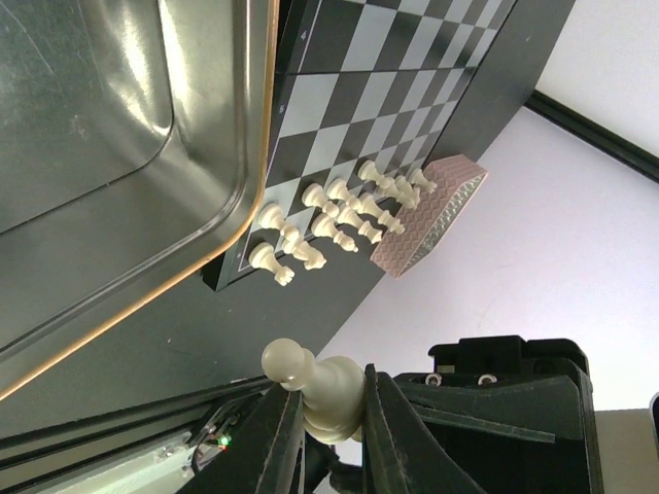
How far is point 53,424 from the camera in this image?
235 millimetres

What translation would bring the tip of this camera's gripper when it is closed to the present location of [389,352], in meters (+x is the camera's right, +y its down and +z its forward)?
(0.117, 0.174, 0.717)

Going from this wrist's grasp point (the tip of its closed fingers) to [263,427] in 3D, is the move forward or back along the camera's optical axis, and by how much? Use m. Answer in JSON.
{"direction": "back", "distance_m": 0.029}

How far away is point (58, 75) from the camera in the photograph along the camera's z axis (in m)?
0.114

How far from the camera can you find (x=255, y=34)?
99 mm

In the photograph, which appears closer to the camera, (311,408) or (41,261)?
(311,408)

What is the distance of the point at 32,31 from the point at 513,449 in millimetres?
191

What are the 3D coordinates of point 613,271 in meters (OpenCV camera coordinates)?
(0.538, 0.041, 0.763)

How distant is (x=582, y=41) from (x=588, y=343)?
53.3 centimetres

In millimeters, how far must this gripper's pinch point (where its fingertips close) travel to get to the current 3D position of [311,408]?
11

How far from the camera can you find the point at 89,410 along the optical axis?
0.257 meters

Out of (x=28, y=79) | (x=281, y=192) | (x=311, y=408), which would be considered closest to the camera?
(x=311, y=408)

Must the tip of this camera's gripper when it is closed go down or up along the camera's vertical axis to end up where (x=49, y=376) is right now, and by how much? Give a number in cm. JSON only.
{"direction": "down", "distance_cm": 3.2}

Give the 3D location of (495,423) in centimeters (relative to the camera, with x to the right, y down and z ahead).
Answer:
(4.5, 4.8, 11.0)

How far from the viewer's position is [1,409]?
0.632 feet

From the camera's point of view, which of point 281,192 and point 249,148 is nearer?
point 249,148

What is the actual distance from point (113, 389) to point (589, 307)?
80.4cm

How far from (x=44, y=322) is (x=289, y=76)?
13.1 cm

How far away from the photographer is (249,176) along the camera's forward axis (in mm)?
137

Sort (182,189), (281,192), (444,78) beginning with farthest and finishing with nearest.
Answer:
(444,78)
(281,192)
(182,189)

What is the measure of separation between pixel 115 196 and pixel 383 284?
722mm

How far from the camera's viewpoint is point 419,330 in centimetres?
81.0

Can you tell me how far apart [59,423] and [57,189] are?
17.7cm

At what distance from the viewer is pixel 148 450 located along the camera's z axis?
0.378 meters

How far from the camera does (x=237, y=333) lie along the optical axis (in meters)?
0.376

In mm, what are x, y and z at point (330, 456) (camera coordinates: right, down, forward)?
(-2, 247, 480)
